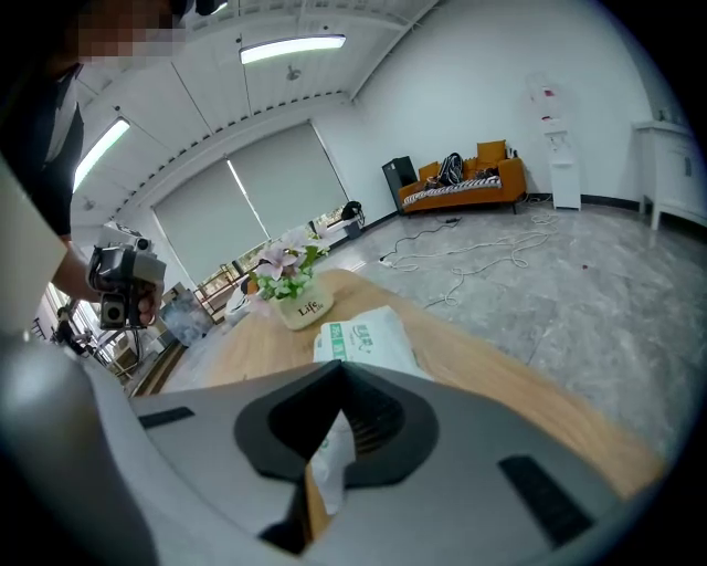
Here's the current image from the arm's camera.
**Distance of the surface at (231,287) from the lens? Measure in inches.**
111.2 in.

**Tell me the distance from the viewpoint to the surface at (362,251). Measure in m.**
2.305 m.

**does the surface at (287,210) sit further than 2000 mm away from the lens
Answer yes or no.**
Yes.

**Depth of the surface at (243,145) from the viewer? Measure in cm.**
226.2 cm.

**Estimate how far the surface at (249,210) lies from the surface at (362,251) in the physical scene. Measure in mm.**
2221 mm.

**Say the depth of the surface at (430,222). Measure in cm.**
209.6 cm.

